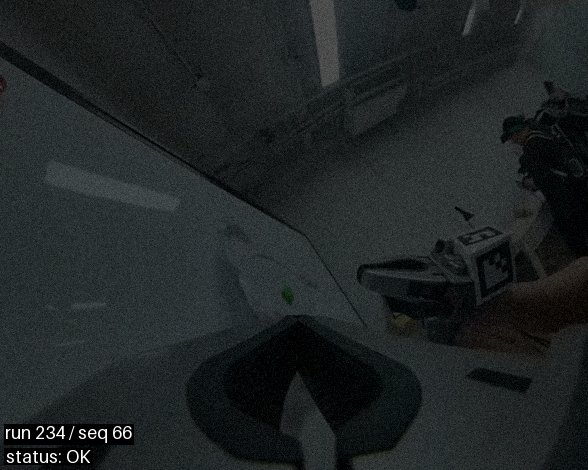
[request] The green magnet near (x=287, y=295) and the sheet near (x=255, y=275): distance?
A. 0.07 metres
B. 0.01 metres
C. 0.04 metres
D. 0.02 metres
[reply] A
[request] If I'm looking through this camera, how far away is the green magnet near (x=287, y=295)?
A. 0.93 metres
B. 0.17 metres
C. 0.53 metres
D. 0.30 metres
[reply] D
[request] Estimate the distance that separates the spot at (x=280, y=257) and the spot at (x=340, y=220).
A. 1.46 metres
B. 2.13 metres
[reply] B
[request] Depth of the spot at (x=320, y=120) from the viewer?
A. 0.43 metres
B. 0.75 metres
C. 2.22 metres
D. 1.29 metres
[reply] C
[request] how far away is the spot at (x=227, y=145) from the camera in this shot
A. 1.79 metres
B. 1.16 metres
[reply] A
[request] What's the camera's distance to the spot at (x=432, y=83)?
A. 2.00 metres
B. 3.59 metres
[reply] A
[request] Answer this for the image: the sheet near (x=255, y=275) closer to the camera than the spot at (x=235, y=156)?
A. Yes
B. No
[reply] A
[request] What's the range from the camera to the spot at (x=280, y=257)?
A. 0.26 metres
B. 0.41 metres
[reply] B
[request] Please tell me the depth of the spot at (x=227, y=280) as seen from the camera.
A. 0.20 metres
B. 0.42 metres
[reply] A
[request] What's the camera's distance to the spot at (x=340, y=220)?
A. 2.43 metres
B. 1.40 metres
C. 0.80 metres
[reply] A
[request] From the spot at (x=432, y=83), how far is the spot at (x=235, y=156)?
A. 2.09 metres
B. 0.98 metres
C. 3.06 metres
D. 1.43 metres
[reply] C
